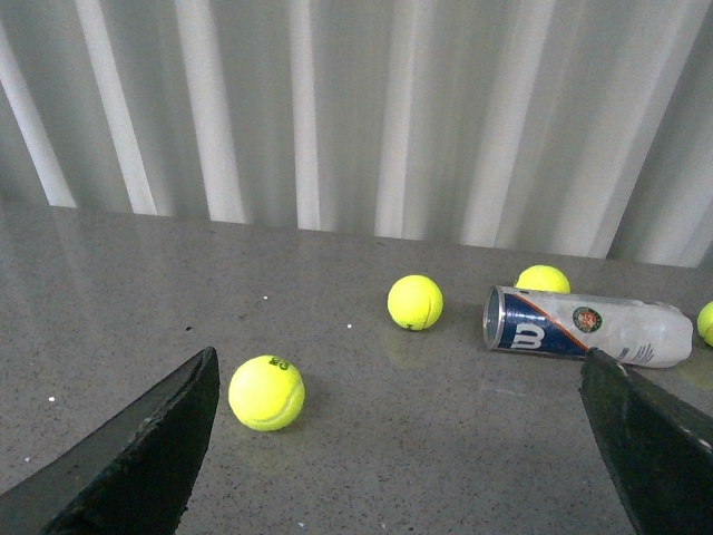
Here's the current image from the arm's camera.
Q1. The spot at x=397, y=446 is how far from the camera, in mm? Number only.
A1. 398

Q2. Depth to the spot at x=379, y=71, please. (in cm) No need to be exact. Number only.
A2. 62

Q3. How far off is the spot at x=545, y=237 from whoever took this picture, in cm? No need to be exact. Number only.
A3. 74

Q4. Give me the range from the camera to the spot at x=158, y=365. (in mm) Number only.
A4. 466

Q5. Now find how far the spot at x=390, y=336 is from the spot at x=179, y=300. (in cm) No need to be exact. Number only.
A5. 27

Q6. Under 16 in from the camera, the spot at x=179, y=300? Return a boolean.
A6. false

